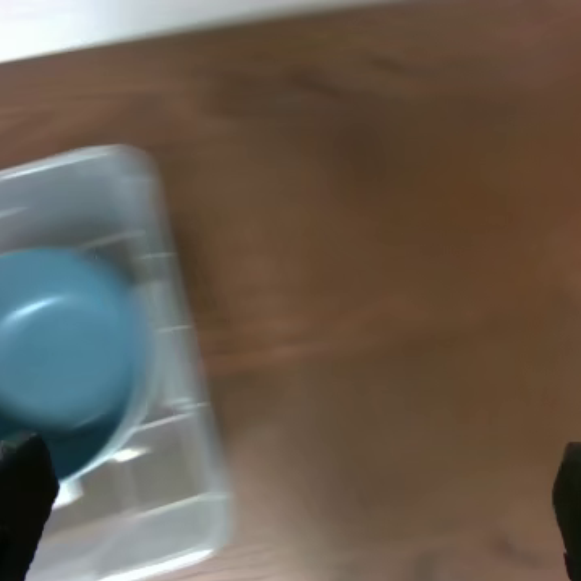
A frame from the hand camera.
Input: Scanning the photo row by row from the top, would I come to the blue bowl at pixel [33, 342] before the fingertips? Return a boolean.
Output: true
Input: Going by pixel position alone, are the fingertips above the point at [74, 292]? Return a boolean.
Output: false
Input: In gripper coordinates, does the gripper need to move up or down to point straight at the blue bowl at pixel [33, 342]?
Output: down
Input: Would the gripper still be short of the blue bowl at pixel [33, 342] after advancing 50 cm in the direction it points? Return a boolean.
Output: false
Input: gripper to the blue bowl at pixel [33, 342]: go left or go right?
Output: left
